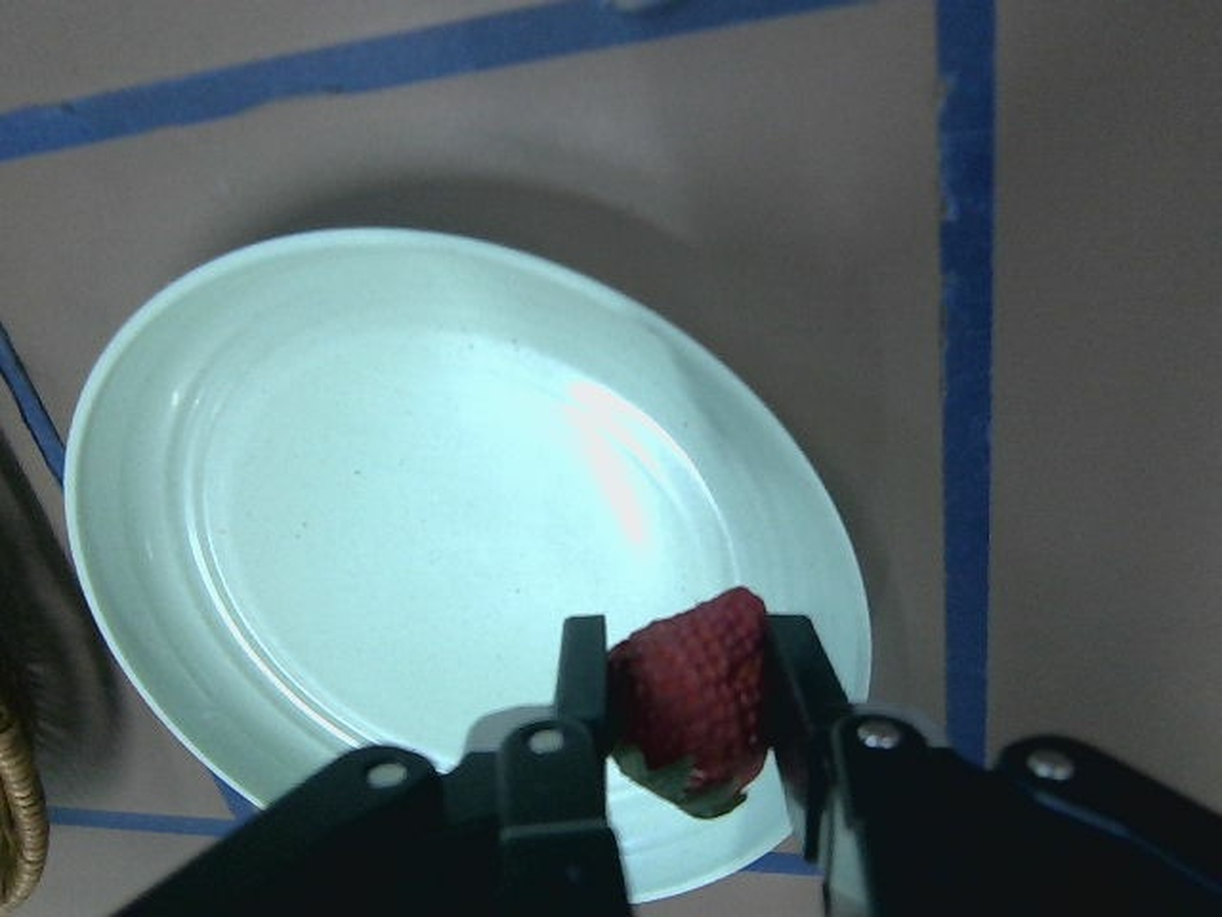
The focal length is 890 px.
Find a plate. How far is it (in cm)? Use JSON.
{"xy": [371, 453], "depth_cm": 21.9}
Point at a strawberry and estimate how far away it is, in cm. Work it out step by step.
Pixel: (684, 679)
Edge pixels: (687, 610), (687, 812)
Span in pixels = 812 - 610 = 202 px
Physical span ≈ 3.2 cm
Depth = focal length · physical span / span in pixels = 890 · 3.2 / 202 = 14.1 cm
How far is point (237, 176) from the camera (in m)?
0.195
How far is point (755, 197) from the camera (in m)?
0.176
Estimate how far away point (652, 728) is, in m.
0.135
